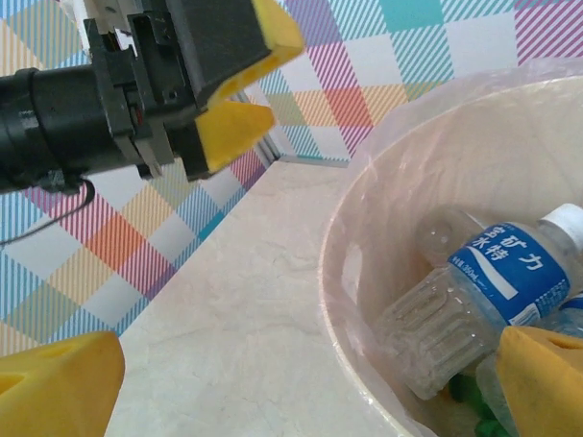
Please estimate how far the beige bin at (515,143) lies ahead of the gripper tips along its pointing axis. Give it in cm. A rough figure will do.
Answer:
23
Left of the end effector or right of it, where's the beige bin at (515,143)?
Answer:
right
